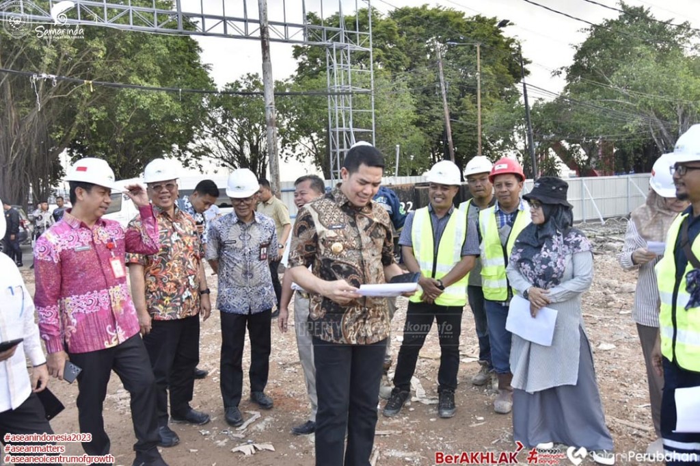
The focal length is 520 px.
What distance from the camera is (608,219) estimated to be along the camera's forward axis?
2028 cm

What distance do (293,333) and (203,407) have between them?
89.9 inches

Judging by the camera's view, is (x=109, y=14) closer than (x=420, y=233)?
No

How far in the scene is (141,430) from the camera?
336cm

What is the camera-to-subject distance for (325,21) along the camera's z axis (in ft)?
96.0

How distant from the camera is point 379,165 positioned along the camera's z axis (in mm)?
2869

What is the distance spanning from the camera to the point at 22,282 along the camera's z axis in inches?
109

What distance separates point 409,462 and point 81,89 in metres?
21.4

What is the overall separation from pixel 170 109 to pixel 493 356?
18.4 meters

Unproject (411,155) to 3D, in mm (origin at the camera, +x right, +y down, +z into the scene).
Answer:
(3454, -4312, 29234)

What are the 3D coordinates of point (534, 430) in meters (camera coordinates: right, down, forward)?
(1.29, 1.38, 3.66)

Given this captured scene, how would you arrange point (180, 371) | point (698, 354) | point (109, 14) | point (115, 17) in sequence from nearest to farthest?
point (698, 354)
point (180, 371)
point (115, 17)
point (109, 14)

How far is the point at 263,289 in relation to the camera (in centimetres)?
434

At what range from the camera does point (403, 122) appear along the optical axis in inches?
1027

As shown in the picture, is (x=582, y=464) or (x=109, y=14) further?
(x=109, y=14)

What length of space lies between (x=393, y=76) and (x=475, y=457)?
92.0 ft

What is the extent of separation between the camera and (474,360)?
5.64m

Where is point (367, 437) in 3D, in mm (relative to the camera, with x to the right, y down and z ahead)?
(101, 1186, 3039)

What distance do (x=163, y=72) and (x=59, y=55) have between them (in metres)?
3.93

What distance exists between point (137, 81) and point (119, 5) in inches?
251

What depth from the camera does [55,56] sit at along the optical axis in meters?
18.8

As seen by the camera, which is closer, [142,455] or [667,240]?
[667,240]

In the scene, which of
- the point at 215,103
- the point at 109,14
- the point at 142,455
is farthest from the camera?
the point at 215,103
